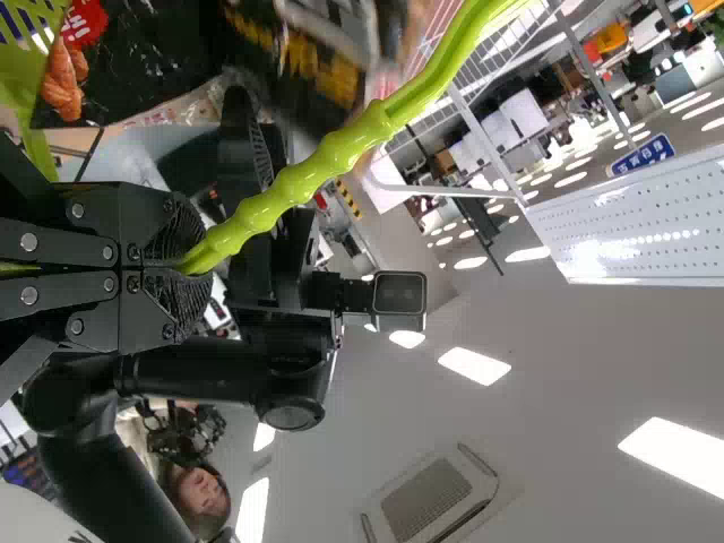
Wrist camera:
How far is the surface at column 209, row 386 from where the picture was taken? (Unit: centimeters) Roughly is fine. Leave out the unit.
46
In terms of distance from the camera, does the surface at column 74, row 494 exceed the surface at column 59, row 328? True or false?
true
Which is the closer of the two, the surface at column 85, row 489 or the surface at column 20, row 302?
surface at column 20, row 302
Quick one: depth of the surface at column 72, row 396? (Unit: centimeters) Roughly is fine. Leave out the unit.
49
